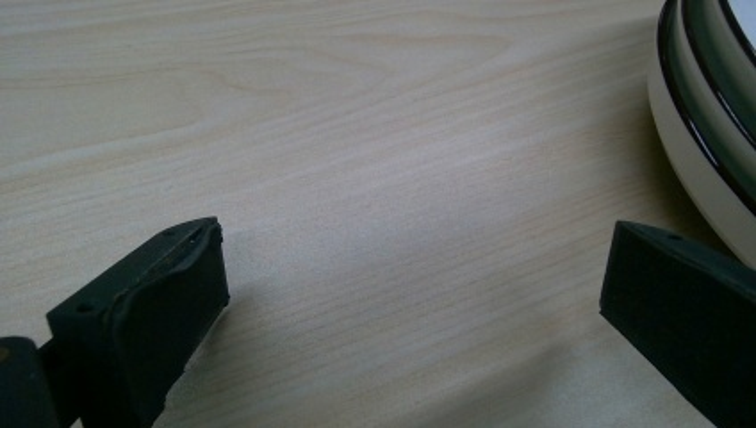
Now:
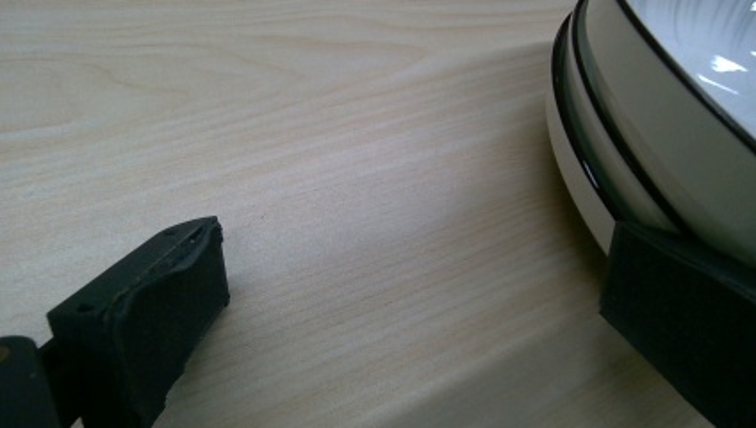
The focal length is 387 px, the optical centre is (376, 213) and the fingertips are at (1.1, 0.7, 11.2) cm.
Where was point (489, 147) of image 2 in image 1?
[582, 134]
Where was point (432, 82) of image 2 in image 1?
[519, 72]
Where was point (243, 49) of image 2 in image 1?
[336, 48]
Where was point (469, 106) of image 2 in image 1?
[559, 93]
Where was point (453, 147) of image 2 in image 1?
[545, 135]
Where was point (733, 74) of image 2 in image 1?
out of view
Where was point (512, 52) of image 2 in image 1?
[600, 36]
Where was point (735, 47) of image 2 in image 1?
out of view
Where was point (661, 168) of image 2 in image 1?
out of view
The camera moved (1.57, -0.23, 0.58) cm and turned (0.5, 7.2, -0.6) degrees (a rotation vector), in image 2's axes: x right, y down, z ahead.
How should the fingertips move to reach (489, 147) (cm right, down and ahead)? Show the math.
In image 1: (582, 134)
Lens distortion: small
With the camera's turn undone = (582, 134) rotated by (-0.5, -7.2, 0.6) degrees = (524, 144)
Parallax in x = 524 - 489 = 35 px
Pixels from centre = 524 - 376 = 148 px
Depth = (focal length * move right - pixels from centre * move ahead) / parallax = (387 * 1.57 - 148 * 0.58) / 35 = (607.59 - 85.84) / 35 = 521.75 / 35 = 14.9 cm
Right of the camera = (x - centre x) * depth / focal length = (489 - 376) * 14.9 / 387 = 4.4 cm
Down from the camera = (y - centre y) * depth / focal length = (147 - 213) * 14.9 / 387 = -2.5 cm
From the fingertips = (right, down, depth) - fingertips = (4.4, -2.5, 14.9) - (1.1, 0.7, 11.2) = (3.3, -3.2, 3.7) cm
Is that point where the fingertips would close? no
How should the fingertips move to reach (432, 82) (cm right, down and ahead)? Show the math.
In image 1: (519, 72)
Lens distortion: small
With the camera's turn undone = (519, 72) rotated by (-0.5, -7.2, 0.6) degrees = (467, 82)
Parallax in x = 467 - 432 = 35 px
Pixels from centre = 467 - 376 = 91 px
Depth = (focal length * move right - pixels from centre * move ahead) / parallax = (387 * 1.57 - 91 * 0.58) / 35 = (607.59 - 52.78) / 35 = 554.81 / 35 = 15.9 cm
Right of the camera = (x - centre x) * depth / focal length = (432 - 376) * 15.9 / 387 = 2.3 cm
Down from the camera = (y - centre y) * depth / focal length = (82 - 213) * 15.9 / 387 = -5.4 cm
From the fingertips = (right, down, depth) - fingertips = (2.3, -5.4, 15.9) - (1.1, 0.7, 11.2) = (1.2, -6.1, 4.7) cm
Is that point where the fingertips would close? no
